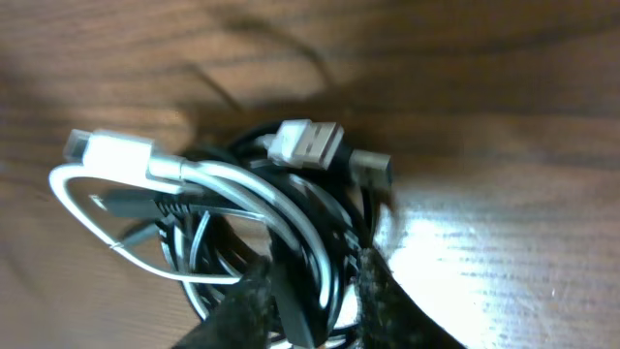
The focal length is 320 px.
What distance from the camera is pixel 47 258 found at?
0.682ft

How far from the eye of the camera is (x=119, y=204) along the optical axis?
127 mm

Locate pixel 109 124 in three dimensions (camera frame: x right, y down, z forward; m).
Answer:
(-0.098, -0.024, 0.154)

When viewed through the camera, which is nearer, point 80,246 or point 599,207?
point 599,207

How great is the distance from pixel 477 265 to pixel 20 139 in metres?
0.245

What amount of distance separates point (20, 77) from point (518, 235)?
244 mm

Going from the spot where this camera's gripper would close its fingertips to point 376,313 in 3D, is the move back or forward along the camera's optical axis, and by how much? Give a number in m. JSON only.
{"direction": "back", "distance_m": 0.024}

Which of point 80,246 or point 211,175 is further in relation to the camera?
point 80,246

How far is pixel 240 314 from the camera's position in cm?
6.2

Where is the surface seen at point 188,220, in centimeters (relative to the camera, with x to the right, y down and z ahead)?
(-4.9, 2.0, 12.8)

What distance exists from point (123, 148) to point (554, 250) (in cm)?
14.6

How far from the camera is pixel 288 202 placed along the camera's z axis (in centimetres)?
10.1

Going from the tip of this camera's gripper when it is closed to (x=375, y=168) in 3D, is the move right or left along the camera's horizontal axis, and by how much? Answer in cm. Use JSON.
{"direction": "right", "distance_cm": 2.2}

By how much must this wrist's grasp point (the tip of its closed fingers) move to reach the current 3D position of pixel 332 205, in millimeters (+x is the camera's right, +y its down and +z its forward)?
(9, -24, 11)

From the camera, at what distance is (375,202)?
117 millimetres

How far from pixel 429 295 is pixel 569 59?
90mm

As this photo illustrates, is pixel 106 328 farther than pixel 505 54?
Yes

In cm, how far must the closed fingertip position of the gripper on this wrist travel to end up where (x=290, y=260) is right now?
1.1

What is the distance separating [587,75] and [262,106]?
4.05 inches

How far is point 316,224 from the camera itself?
0.337ft

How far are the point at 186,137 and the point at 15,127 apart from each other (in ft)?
0.401

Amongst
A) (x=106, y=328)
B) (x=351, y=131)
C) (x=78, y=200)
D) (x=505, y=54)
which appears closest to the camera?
(x=505, y=54)

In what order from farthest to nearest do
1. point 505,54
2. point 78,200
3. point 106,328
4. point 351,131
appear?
1. point 106,328
2. point 78,200
3. point 351,131
4. point 505,54

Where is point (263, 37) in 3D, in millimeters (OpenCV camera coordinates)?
(-16, -50, 116)

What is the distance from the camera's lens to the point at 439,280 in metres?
0.119

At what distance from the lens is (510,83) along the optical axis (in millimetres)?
94

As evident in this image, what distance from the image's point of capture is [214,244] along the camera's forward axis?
13.9cm
